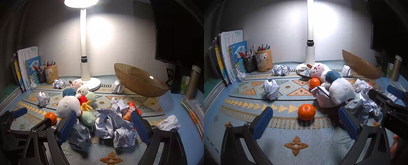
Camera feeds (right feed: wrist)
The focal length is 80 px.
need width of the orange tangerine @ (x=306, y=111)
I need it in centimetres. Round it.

4 centimetres

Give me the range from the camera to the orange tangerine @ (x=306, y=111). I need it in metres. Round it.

0.15 metres

